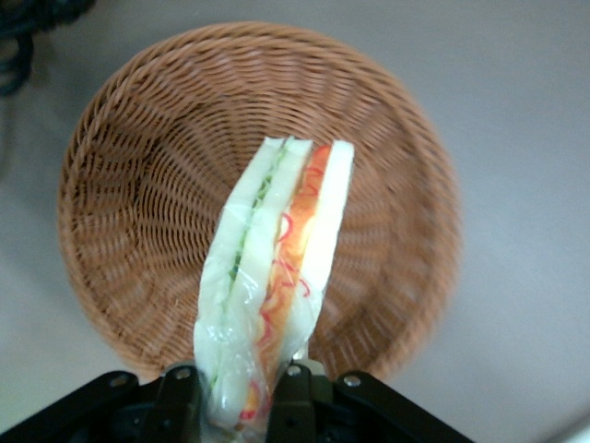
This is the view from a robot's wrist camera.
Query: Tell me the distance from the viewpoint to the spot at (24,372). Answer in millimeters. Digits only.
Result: 368
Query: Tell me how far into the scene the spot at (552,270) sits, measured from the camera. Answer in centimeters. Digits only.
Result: 30.1
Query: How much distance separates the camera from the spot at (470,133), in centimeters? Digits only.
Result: 28.3
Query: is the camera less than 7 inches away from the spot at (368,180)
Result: No.
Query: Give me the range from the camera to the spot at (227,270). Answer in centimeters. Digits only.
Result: 12.2
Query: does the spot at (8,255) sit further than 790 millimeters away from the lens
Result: No.
